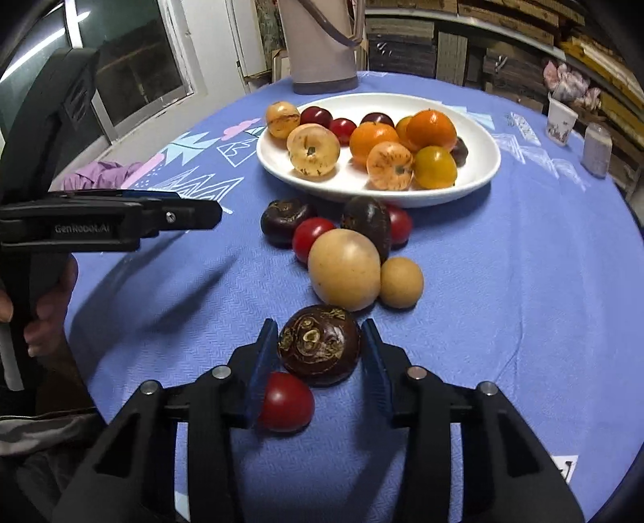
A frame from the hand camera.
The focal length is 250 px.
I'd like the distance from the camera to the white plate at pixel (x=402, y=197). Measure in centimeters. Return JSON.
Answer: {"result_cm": 14.9}
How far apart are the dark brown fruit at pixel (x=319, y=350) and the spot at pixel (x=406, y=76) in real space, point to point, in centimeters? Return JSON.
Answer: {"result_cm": 71.2}
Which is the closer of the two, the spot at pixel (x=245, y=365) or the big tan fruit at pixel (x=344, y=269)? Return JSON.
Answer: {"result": "spot at pixel (x=245, y=365)"}
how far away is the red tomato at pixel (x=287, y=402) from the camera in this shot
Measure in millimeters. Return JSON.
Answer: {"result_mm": 92}
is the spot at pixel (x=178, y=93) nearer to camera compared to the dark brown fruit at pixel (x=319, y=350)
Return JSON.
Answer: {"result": false}
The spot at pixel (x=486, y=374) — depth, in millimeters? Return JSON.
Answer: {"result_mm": 105}
